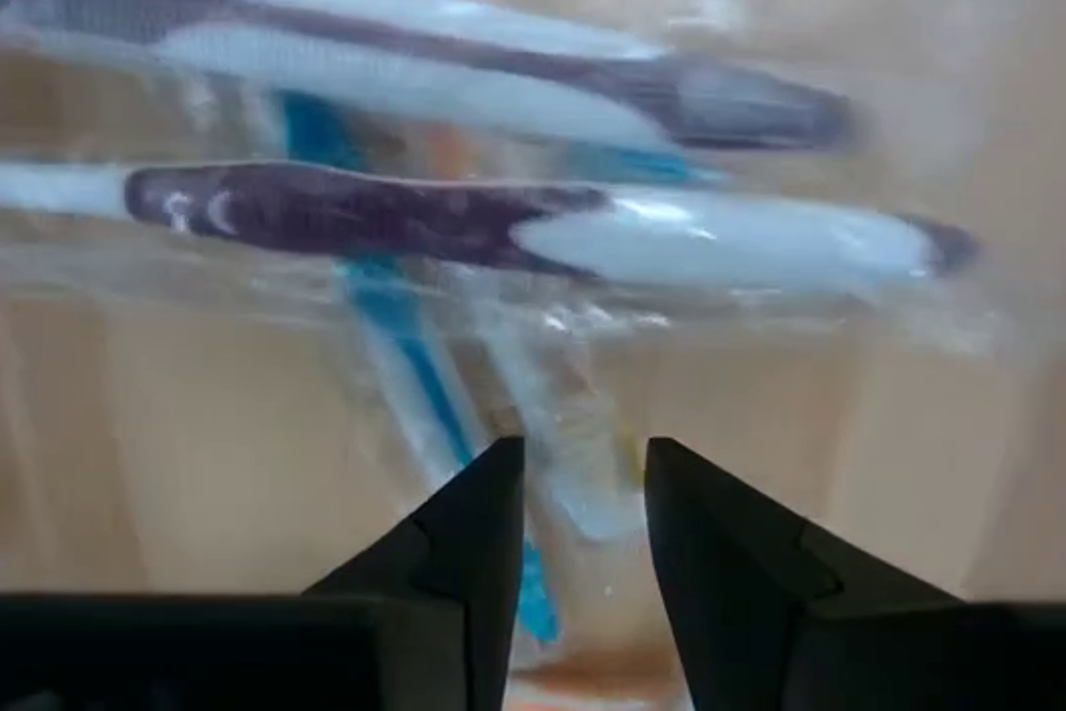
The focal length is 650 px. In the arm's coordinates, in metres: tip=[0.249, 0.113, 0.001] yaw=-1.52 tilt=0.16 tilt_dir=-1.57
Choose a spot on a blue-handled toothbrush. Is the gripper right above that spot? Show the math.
Blue-handled toothbrush: at (392, 332)
Going straight down, the gripper lands at: (569, 424)
Gap right in the picture ≈ -0.031 m
Gap up in the picture ≈ 0.021 m
Picture right, in the arm's axes = (cos(yaw), sin(yaw)) = (cos(-1.52), sin(-1.52)) = (0.051, -0.999)
Picture up, in the arm's axes = (-sin(yaw), cos(yaw)) = (0.999, 0.051)
Move = gap right × picture right + gap up × picture up = -0.031 × (0.051, -0.999) + 0.021 × (0.999, 0.051) = (0.019, 0.032) m
New position = tip + move = (0.249, 0.113) + (0.019, 0.032) = (0.268, 0.145) m
Length of the move = √(0.019² + 0.032²) = 0.037 m
Lined up (within 0.02 m)? 0.037 ≥ 0.02, so no
